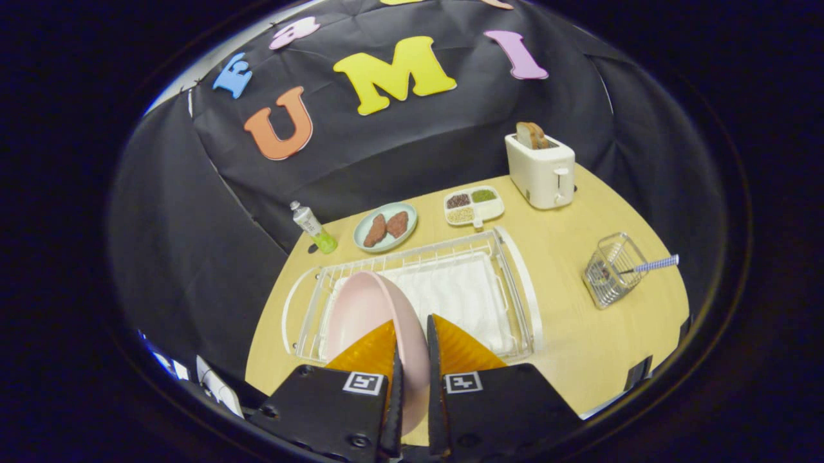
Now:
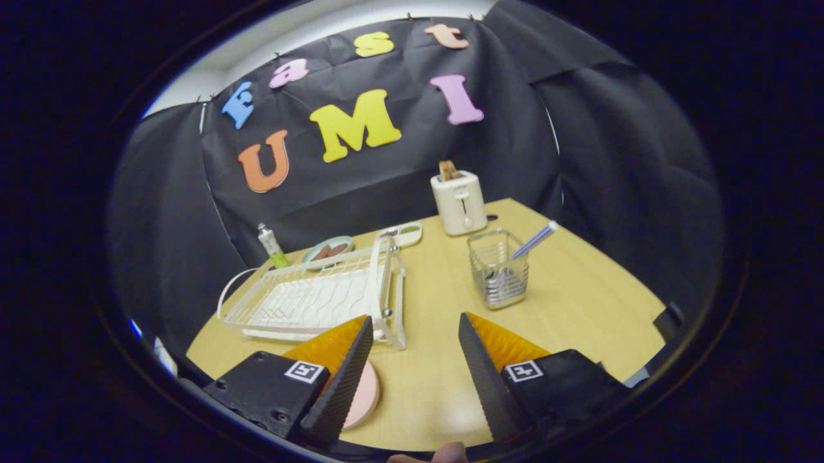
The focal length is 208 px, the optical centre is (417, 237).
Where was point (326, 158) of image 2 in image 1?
[361, 111]
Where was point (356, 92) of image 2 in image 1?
[392, 39]
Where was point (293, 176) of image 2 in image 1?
[320, 135]
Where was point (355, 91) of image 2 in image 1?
[391, 38]
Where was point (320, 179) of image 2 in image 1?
[355, 135]
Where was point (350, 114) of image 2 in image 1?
[388, 62]
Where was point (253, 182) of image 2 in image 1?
[269, 149]
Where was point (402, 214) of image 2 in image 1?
[464, 172]
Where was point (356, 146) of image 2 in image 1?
[401, 96]
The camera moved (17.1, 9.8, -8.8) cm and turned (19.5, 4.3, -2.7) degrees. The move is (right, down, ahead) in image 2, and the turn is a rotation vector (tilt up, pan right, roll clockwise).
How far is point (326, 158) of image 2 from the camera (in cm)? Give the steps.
In image 1: (361, 111)
Lens distortion: too large to triangulate
Estimated depth ~ 73.0 cm
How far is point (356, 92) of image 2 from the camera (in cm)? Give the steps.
In image 1: (392, 39)
Lens distortion: too large to triangulate
Estimated depth ~ 62.8 cm
